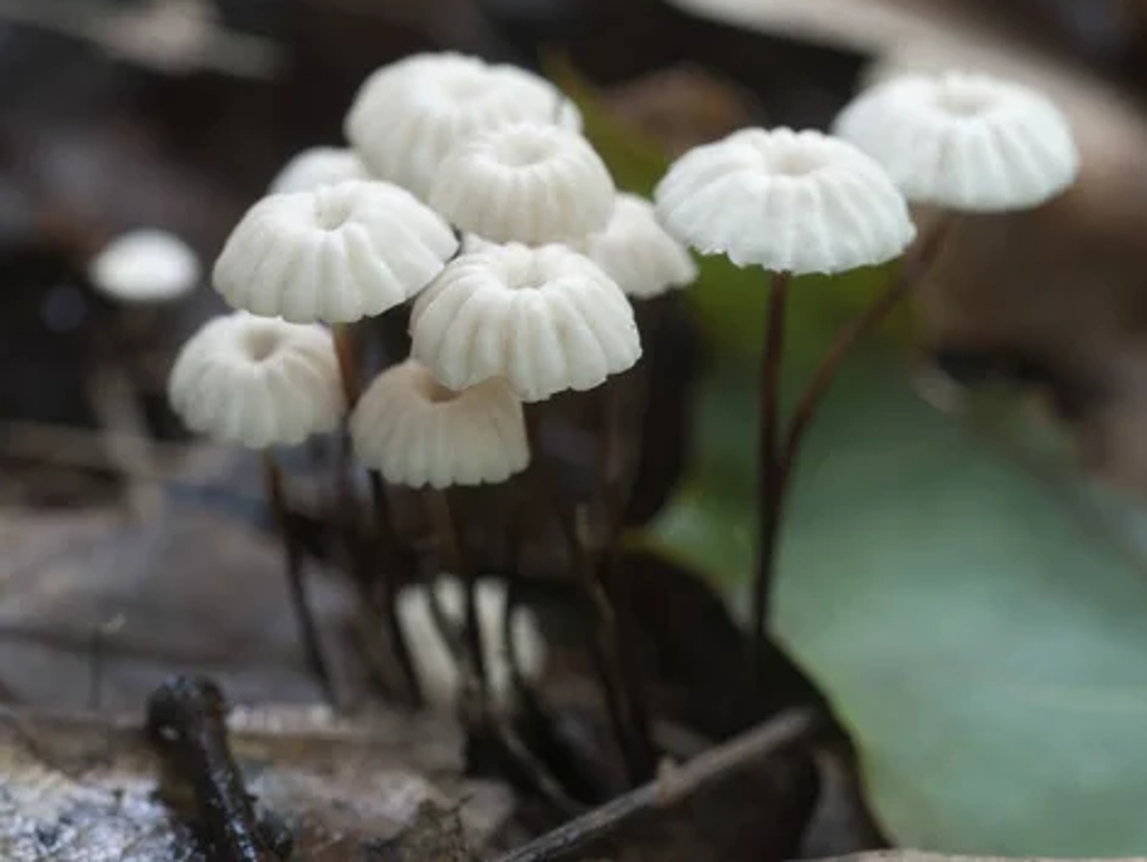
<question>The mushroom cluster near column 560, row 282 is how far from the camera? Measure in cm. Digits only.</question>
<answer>9.4</answer>
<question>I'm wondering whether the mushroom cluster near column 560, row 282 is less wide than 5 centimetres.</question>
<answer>Yes.</answer>
